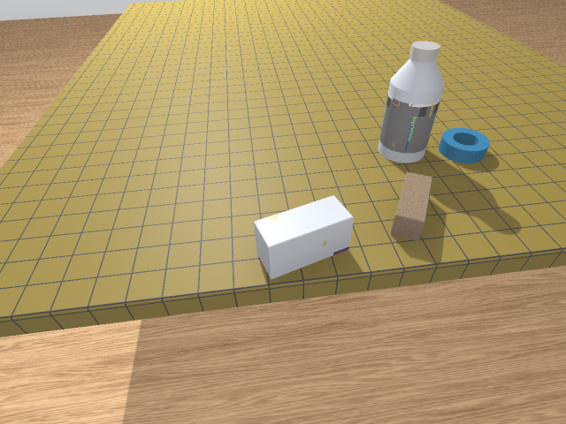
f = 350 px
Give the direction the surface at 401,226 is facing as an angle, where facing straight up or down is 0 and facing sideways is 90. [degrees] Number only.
90
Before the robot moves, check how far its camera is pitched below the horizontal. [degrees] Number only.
43
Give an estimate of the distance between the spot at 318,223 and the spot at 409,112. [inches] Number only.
8
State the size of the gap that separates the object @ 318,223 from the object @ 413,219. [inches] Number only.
2
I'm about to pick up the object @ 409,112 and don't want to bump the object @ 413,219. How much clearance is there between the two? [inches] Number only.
2
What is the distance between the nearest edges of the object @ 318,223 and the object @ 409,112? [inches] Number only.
6
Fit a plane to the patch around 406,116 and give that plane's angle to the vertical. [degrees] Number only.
0
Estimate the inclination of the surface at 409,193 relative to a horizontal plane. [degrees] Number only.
0
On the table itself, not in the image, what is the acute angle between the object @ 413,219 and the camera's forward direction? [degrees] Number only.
24
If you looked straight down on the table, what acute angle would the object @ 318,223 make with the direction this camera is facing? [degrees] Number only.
67
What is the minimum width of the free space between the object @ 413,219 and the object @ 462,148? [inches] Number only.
4
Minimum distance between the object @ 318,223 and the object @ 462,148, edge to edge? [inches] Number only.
8
